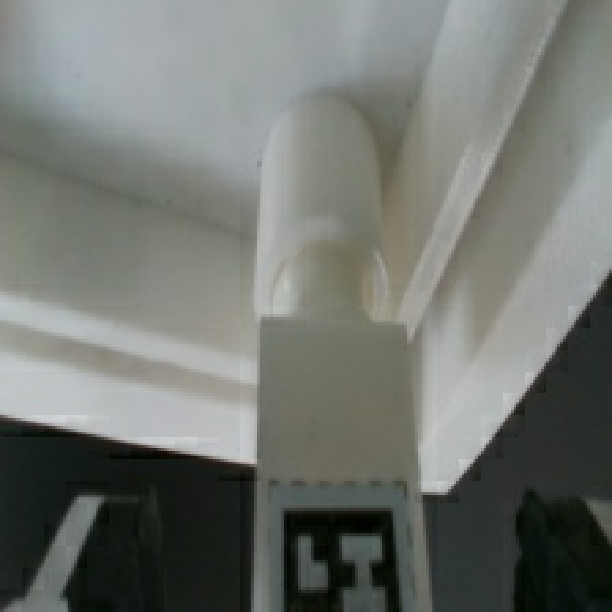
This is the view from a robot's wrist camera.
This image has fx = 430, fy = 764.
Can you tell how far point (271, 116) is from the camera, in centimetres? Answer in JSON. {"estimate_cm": 11.2}
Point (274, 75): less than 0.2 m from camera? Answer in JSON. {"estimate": true}
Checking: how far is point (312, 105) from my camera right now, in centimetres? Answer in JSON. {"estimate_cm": 10.6}
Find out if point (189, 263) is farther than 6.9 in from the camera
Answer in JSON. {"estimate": false}
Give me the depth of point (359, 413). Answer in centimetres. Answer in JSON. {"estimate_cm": 8.1}
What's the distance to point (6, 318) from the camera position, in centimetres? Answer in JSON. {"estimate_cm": 10.5}
